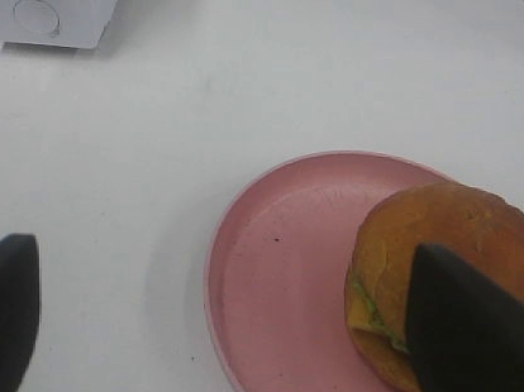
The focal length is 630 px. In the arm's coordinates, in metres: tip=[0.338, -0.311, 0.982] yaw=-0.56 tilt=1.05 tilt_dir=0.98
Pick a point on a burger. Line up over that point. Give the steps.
Burger: at (468, 221)
Going straight down, the gripper lands: below the image
Offset right in the image ≈ 0.120 m
Offset up in the image ≈ 0.094 m
Image right, in the arm's axes = (cos(yaw), sin(yaw)) = (cos(-0.56), sin(-0.56)) = (0.847, -0.531)
Image up, in the arm's axes = (-sin(yaw), cos(yaw)) = (0.531, 0.847)
Move = offset right × image right + offset up × image up = 0.120 × (0.847, -0.531) + 0.094 × (0.531, 0.847) = (0.152, 0.016) m
Target = tip + move = (0.338, -0.311) + (0.152, 0.016) = (0.490, -0.295) m
Length of the move = √(0.152² + 0.016²) = 0.153 m
Lined up before the move (within 0.02 m)? 0.153 ≥ 0.02, so no
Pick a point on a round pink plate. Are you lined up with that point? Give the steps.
Round pink plate: at (282, 281)
Going straight down, the gripper lands: below the image
Offset right in the image ≈ 0.050 m
Offset up in the image ≈ 0.115 m
Image right, in the arm's axes = (cos(yaw), sin(yaw)) = (cos(-0.56), sin(-0.56)) = (0.847, -0.531)
Image up, in the arm's axes = (-sin(yaw), cos(yaw)) = (0.531, 0.847)
Move = offset right × image right + offset up × image up = 0.050 × (0.847, -0.531) + 0.115 × (0.531, 0.847) = (0.103, 0.071) m
Target = tip + move = (0.338, -0.311) + (0.103, 0.071) = (0.441, -0.240) m
Length of the move = √(0.103² + 0.071²) = 0.125 m
Lined up (within 0.02 m)? 0.125 ≥ 0.02, so no
